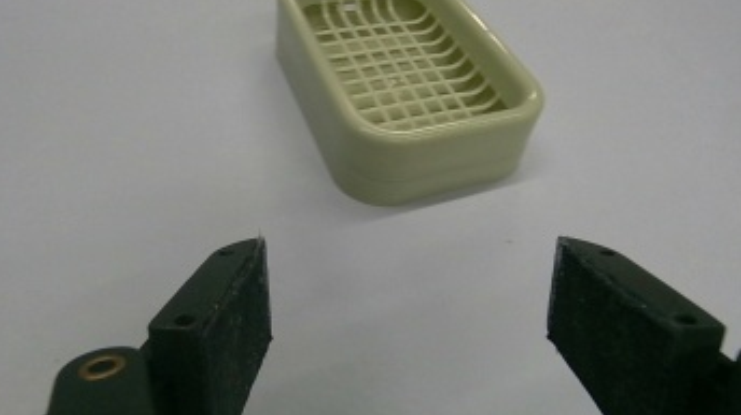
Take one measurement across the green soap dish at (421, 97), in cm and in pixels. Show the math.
Actual size: about 10.2 cm
Edges: (296, 94), (541, 94)
Apparent size = 541 - 296 = 245 px
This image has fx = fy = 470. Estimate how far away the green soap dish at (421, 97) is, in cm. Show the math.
Distance = focal length * actual size / apparent size = 470 * 10.2 / 245 = 19.6 cm
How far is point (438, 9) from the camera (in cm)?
22.6
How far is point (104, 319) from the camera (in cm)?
14.7
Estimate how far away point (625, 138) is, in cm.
22.3
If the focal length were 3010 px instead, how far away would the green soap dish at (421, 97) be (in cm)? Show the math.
Distance = focal length * actual size / apparent size = 3010 * 10.2 / 245 = 125.3 cm
